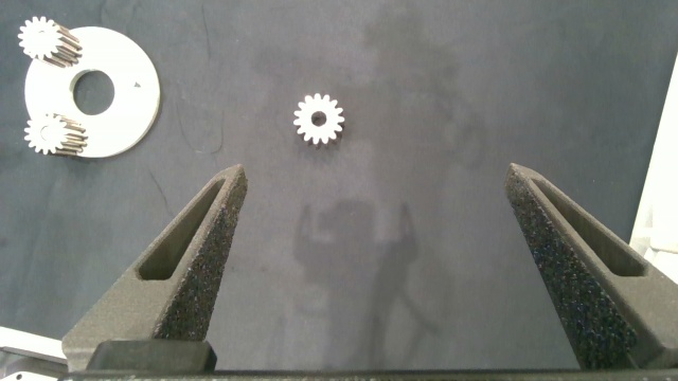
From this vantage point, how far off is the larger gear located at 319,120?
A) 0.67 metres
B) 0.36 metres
B)
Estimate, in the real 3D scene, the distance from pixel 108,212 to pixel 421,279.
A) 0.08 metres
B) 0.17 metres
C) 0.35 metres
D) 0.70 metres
C)
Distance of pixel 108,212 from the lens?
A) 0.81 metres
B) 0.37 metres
B)
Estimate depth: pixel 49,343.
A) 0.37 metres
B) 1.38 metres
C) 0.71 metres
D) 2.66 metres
A)
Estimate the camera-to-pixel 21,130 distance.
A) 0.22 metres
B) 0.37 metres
B)
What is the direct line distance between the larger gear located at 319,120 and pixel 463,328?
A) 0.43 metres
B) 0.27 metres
B)
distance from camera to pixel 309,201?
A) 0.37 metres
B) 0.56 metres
A)
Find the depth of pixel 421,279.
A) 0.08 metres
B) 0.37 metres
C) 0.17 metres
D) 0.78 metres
B)
